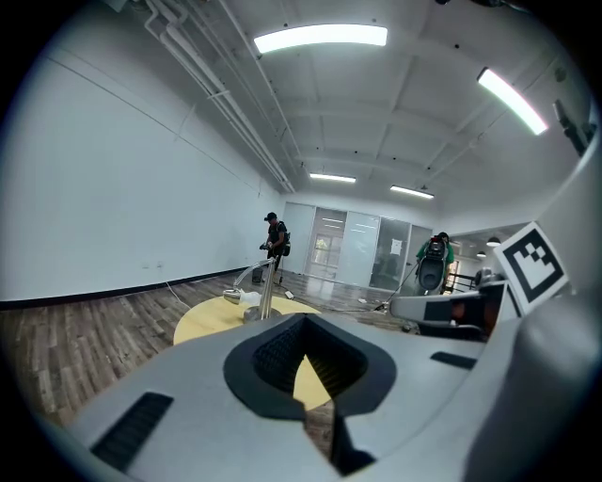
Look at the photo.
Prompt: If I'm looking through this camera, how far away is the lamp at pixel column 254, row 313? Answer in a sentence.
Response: That's 0.49 m.

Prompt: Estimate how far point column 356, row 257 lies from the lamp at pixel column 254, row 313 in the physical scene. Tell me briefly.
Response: Estimated: 4.43 m.

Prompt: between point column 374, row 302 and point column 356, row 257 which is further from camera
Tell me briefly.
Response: Point column 356, row 257.

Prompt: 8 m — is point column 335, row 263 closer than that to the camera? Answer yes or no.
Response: Yes.

